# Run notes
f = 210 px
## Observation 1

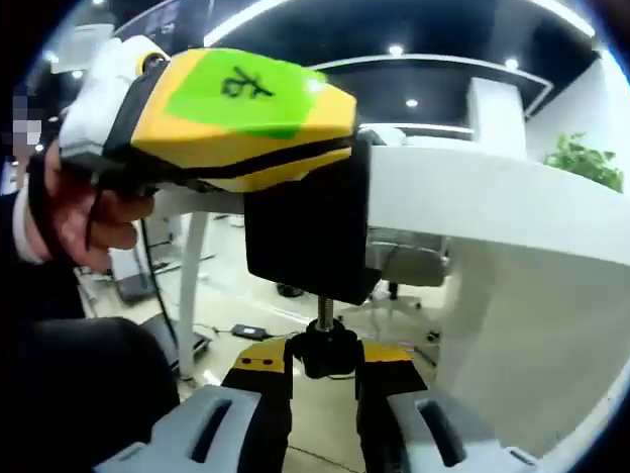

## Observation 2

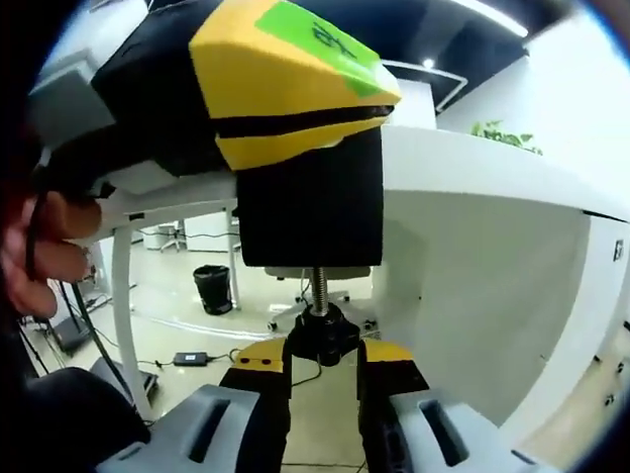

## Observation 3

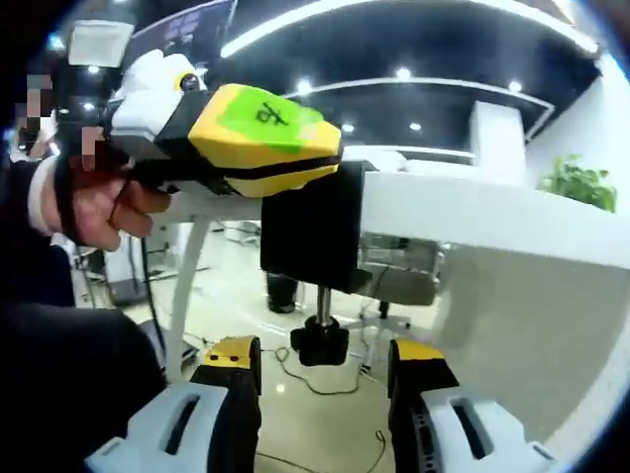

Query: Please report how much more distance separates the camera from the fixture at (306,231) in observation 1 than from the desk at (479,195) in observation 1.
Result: ~2.5 cm.
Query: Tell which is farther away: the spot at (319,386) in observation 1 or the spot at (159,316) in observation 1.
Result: The spot at (159,316) in observation 1.
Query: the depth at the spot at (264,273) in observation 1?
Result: ~8.1 cm.
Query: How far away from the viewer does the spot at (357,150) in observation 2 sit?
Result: ~6.2 cm.
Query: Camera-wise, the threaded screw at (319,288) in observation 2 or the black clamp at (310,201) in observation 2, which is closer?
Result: The black clamp.
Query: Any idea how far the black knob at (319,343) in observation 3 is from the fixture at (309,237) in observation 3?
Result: ~5.3 cm.
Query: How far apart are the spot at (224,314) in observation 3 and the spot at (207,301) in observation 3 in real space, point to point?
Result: ~26.1 cm.
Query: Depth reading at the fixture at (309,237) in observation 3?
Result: ~9.2 cm.
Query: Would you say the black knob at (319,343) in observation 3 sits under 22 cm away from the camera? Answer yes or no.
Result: Yes.
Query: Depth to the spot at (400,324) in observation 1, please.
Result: ~109.4 cm.
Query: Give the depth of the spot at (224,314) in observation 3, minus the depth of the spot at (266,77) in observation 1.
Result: 126.8 cm.
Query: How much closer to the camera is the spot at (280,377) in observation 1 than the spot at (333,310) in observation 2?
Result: 3.4 cm.
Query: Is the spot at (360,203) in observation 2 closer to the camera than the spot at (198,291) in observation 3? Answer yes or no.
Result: Yes.
